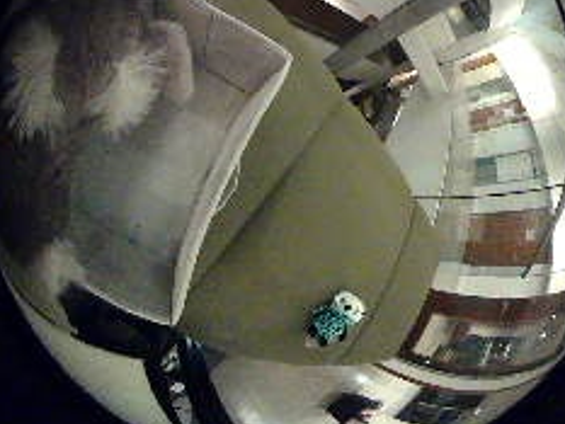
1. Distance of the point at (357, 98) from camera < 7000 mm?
Yes
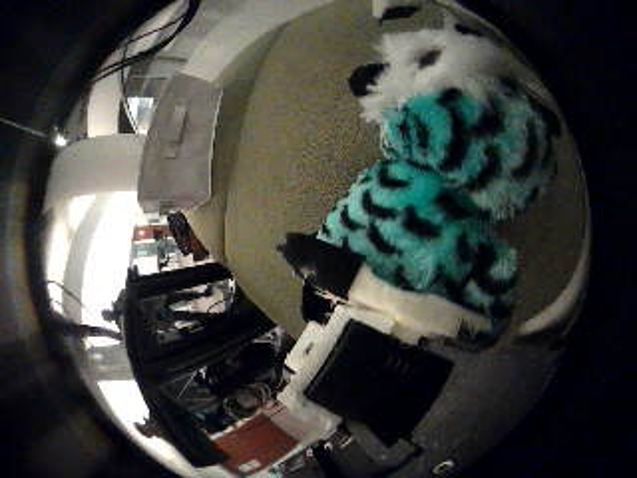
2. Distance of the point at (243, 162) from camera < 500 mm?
Yes
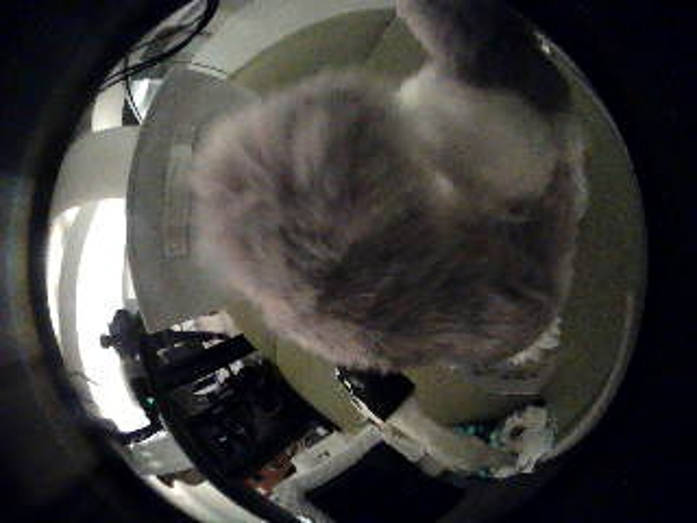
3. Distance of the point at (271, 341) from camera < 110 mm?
No
